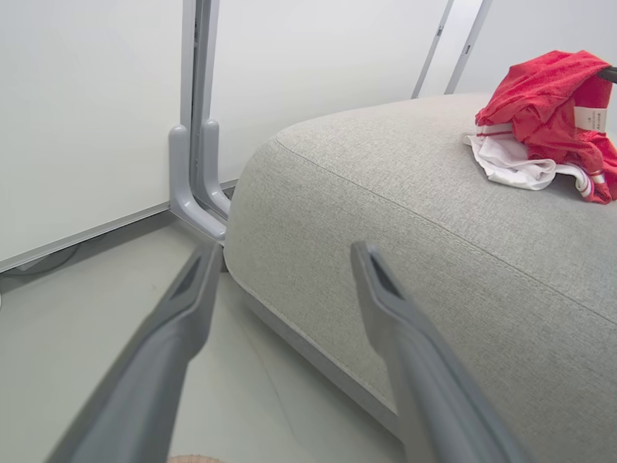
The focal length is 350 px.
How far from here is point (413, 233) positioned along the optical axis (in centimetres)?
33.7

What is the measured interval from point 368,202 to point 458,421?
318 millimetres

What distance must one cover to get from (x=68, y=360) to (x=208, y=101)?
0.511 metres

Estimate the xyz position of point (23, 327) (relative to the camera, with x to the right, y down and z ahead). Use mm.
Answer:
(-440, 150, 509)

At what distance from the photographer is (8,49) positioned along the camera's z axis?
0.388 metres

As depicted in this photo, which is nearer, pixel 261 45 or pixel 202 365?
pixel 202 365

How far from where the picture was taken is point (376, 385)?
40.7cm

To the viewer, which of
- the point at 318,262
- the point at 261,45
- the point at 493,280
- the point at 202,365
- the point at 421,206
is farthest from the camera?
the point at 261,45

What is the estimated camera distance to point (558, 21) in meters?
1.108

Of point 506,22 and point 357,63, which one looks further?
point 506,22

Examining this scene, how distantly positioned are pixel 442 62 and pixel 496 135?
119.5cm

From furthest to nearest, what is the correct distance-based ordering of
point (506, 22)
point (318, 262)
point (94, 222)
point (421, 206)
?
point (506, 22), point (94, 222), point (318, 262), point (421, 206)

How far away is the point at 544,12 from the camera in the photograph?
1.126 m

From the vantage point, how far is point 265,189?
433 mm

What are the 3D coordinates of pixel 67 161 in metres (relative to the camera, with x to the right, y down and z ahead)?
(-0.372, -0.108, 0.513)

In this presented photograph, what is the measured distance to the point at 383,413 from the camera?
1.415 ft

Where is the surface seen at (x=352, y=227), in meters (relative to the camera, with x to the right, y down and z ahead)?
(0.047, -0.004, 0.366)

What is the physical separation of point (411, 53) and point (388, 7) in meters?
0.315

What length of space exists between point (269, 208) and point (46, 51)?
357mm

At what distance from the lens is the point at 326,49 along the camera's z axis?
0.879 metres

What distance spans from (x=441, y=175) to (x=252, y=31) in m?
0.515

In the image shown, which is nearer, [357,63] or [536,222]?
[536,222]

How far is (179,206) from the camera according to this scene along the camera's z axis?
0.725 m
